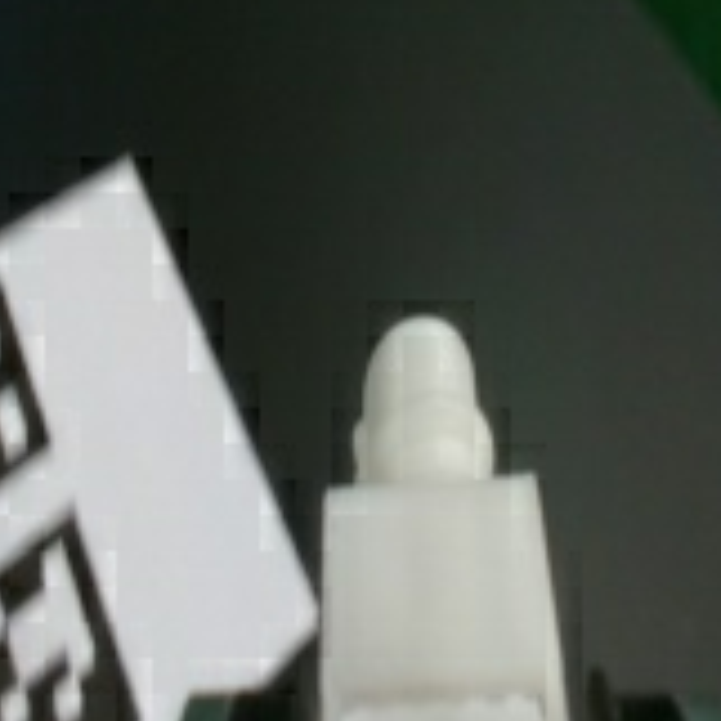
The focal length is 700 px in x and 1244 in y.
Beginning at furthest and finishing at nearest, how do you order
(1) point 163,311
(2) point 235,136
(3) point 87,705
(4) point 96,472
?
(2) point 235,136, (1) point 163,311, (4) point 96,472, (3) point 87,705

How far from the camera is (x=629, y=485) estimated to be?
243mm

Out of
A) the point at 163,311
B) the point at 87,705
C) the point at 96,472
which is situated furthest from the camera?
the point at 163,311

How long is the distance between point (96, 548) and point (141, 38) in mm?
136

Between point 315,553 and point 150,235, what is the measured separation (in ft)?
0.308

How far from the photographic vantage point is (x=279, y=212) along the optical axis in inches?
10.70

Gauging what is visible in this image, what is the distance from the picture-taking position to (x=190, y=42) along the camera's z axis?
0.301 m

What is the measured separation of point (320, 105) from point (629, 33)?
15.5cm

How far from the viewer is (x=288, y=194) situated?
275 mm

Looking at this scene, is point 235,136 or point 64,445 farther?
point 235,136

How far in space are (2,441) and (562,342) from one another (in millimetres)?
190

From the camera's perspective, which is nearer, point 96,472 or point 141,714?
point 141,714

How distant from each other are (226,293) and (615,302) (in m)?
0.149

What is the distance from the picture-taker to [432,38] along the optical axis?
0.319m

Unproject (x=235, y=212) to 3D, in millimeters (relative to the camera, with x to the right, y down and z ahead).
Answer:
(-47, -31, 270)

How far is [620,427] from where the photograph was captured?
0.824 ft

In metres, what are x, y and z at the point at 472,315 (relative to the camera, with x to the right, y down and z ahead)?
(0.042, -0.009, 0.263)

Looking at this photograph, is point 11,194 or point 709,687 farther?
point 11,194

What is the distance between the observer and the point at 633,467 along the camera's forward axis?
9.65 inches

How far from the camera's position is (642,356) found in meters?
0.264

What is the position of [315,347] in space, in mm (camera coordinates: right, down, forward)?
(-16, -3, 251)

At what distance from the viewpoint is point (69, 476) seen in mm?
223

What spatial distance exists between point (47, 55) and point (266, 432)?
13.4 centimetres
